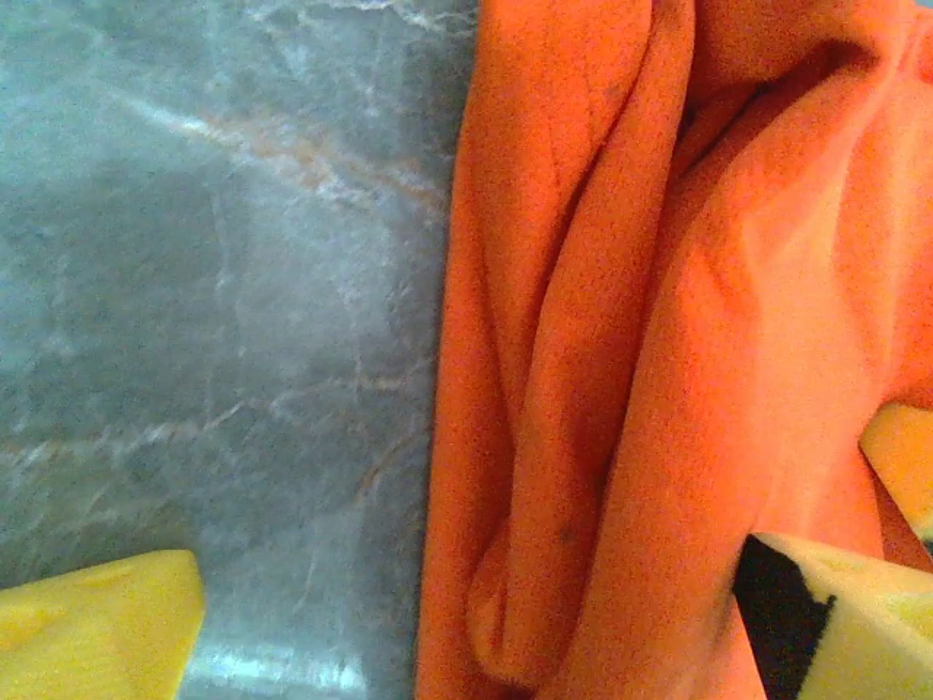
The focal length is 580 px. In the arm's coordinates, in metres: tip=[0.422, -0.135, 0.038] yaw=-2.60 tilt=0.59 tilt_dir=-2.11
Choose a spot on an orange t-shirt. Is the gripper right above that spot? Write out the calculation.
Orange t-shirt: pixel (688, 305)
Where the gripper would land: (404, 505)
Offset right in the image ≈ 0.033 m
Offset up in the image ≈ 0.041 m
Image right, in the arm's axes = (cos(yaw), sin(yaw)) = (cos(-2.60), sin(-2.60)) = (-0.857, -0.516)
Image up, in the arm's axes = (-sin(yaw), cos(yaw)) = (0.516, -0.857)
Move = offset right * image right + offset up * image up = 0.033 * (-0.857, -0.516) + 0.041 * (0.516, -0.857) = (-0.007, -0.052) m
Target = tip + move = (0.422, -0.135) + (-0.007, -0.052) = (0.415, -0.187) m
Length of the move = sqrt((-0.007)^2 + (-0.052)^2) = 0.052 m
Lined up (within 0.02 m)? 0.052 >= 0.02, so no
